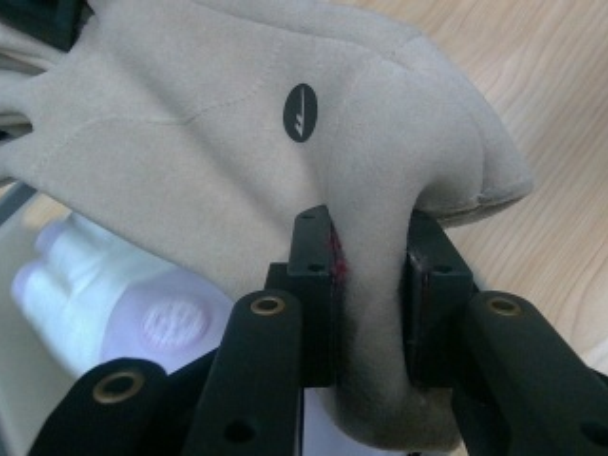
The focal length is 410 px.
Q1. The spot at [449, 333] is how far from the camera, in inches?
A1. 3.0 in.

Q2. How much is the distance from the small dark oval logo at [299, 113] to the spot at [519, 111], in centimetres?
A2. 20.3 cm.

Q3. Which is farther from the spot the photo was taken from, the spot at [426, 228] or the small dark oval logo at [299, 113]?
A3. The small dark oval logo at [299, 113].

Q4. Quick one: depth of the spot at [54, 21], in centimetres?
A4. 12.1 cm.

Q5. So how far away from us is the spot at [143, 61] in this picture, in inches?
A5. 5.3 in.

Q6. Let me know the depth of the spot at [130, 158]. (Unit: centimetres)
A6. 13.8 cm.

